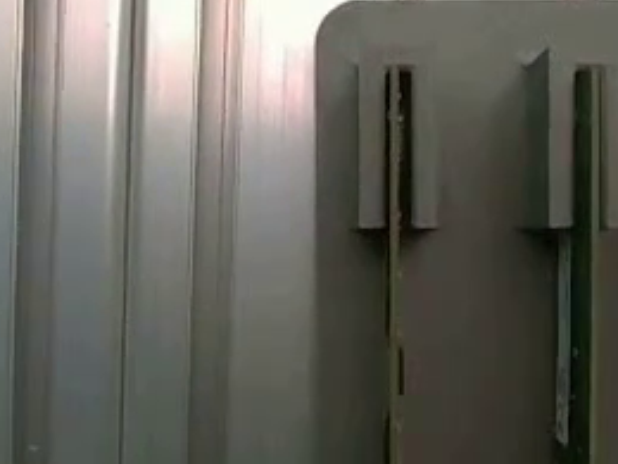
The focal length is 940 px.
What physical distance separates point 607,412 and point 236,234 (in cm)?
8.9

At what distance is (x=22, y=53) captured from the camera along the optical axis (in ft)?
0.697

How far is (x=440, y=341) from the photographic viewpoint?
7.87 inches

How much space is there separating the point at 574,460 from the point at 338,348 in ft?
0.177

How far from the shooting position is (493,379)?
0.199m

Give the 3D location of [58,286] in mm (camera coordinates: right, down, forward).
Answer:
(-56, 12, 211)

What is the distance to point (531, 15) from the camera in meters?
0.201

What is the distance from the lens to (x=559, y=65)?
180 millimetres

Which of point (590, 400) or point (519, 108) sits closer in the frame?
point (590, 400)

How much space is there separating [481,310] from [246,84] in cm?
7.1

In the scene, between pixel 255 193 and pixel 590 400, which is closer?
pixel 590 400

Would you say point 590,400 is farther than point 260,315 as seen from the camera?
No

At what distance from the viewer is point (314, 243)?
20.5 cm

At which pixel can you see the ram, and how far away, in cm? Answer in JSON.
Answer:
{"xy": [395, 362], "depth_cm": 18.0}

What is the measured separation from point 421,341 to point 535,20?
7.3 centimetres

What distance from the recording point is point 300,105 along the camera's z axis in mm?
208

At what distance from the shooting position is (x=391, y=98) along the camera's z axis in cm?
17.7

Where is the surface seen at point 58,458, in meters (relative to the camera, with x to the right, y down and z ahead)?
(-0.056, 0.051, 0.210)
